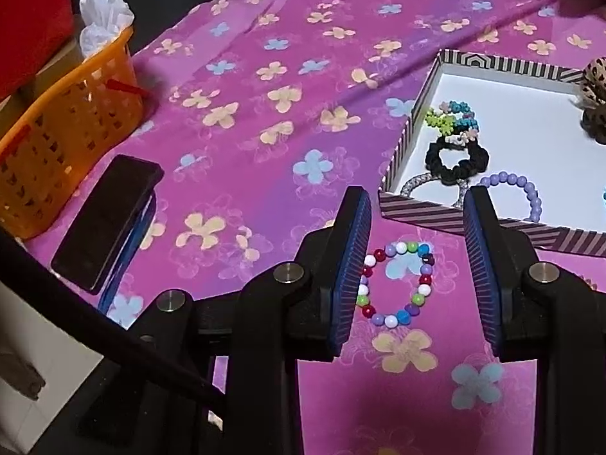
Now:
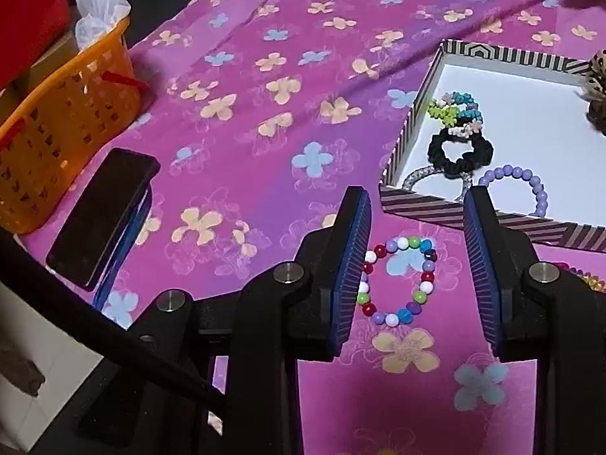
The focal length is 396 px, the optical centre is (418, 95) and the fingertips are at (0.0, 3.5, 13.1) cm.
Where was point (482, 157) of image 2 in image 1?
[478, 165]
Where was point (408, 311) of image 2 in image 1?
[407, 313]
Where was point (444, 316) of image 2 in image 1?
[442, 317]
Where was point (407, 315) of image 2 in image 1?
[406, 316]
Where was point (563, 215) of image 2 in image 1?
[557, 221]
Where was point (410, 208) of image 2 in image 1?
[408, 213]
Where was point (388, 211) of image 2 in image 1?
[387, 216]
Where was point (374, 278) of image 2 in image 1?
[374, 281]
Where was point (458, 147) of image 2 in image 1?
[455, 155]
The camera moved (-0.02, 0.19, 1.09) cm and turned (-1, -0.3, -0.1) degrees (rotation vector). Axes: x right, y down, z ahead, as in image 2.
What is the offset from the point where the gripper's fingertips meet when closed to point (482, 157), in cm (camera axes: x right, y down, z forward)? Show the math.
Same point in image 1: (478, 165)
Lens distortion: small
Corrected for the turn = (478, 165) rotated by (1, 0.3, 0.1) degrees = (480, 158)
Shift in x = 480 - 482 = -2 px, too small to triangulate
Estimated depth ≈ 35.6 cm
Right of the camera = (x - centre x) × depth / focal length = (482 - 418) × 35.6 / 396 = 5.8 cm
Down from the camera = (y - centre y) × depth / focal length = (157 - 95) × 35.6 / 396 = 5.6 cm
From the fingertips = (right, down, depth) - fingertips = (5.8, 5.6, 35.6) - (0.0, 3.5, 13.1) = (5.8, 2.1, 22.5) cm
Between the fingers? no
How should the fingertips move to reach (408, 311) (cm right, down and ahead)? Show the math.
Same point in image 1: (407, 313)
Lens distortion: too large to triangulate
Estimated depth ≈ 24.4 cm
Right of the camera ≈ -0.7 cm
Down from the camera ≈ 14.9 cm
From the fingertips = (right, down, depth) - fingertips = (-0.7, 14.9, 24.4) - (0.0, 3.5, 13.1) = (-0.7, 11.4, 11.3) cm
Between the fingers? no
